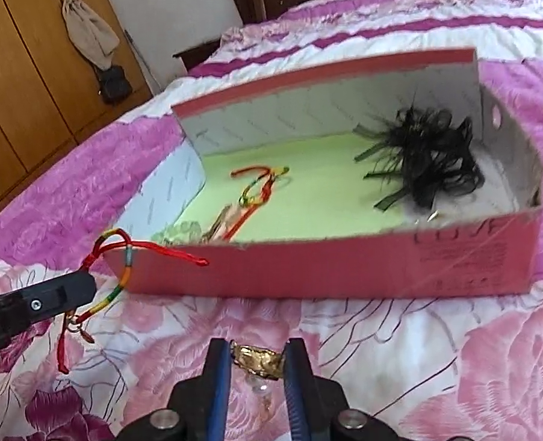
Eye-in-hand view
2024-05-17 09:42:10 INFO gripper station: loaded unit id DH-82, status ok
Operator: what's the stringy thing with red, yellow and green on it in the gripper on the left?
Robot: a braided cord bracelet
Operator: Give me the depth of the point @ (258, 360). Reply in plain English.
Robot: The depth is 11.7 cm.
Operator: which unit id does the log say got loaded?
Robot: dh-82
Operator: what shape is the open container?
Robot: rectangular
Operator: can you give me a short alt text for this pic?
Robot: robot grippers hold small items near an open box on a floral bedspread.
